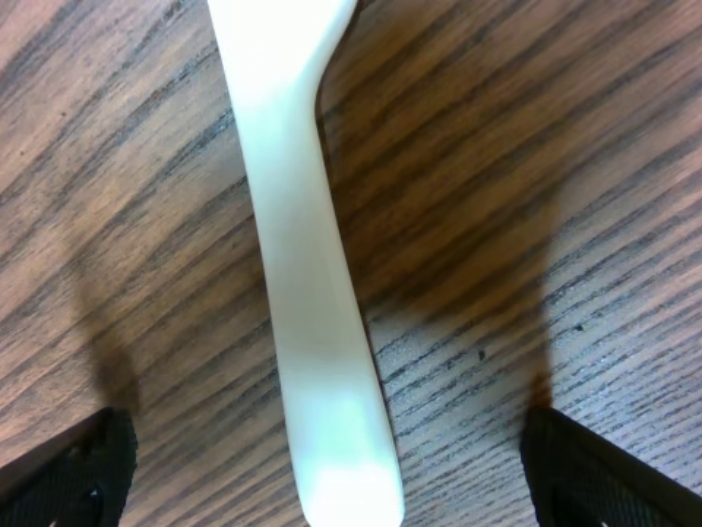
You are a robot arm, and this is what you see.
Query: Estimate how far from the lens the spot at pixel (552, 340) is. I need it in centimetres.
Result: 9.0 centimetres
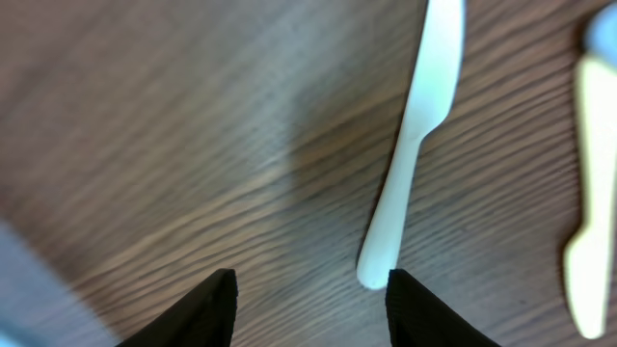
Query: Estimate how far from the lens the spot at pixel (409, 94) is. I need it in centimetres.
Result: 16.7 centimetres
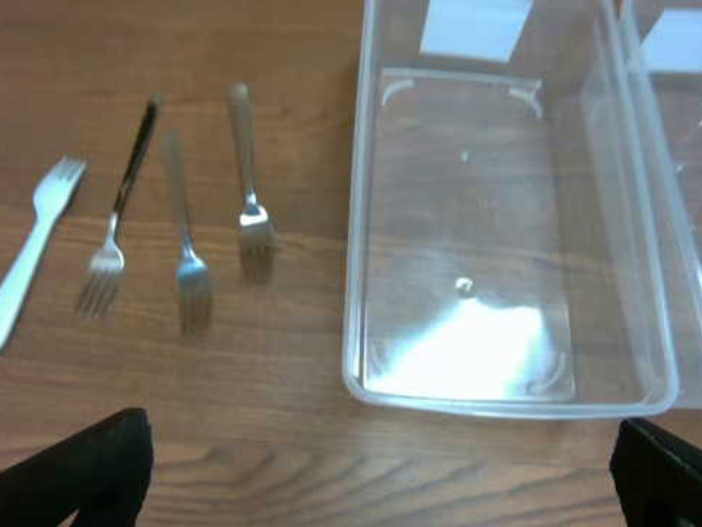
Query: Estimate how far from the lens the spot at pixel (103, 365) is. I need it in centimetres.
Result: 34.2 centimetres
